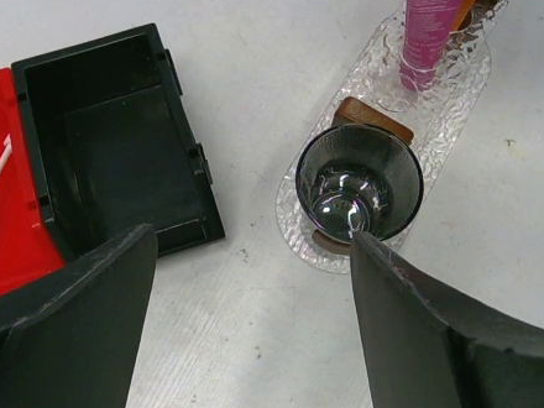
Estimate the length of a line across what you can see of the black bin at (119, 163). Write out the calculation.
Real size ≈ 11.7 cm
Opposite edges: (34, 174), (190, 129)
Size in the image = √((190 - 34)² + (174 - 129)²) = 162 px
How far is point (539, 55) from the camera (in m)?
0.48
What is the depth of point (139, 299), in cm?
13.3
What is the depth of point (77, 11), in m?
0.50
